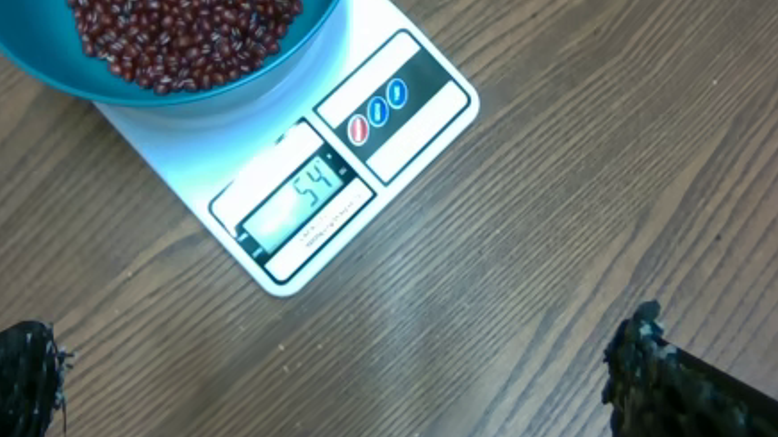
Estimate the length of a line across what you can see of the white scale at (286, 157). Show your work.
Actual size ≈ 15.1 cm
Opposite edges: (189, 206), (398, 10)
Size in the image = √((398 − 189)² + (206 − 10)²) = 287 px
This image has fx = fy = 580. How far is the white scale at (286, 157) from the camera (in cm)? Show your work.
Depth = focal length × actual size ÷ size in the image = 580 × 15.1 ÷ 287 = 30.5 cm
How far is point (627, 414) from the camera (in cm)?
9.2
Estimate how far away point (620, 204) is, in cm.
31.8
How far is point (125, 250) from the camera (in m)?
0.30
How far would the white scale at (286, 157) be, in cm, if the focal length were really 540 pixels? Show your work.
Depth = focal length × actual size ÷ size in the image = 540 × 15.1 ÷ 287 = 28.4 cm
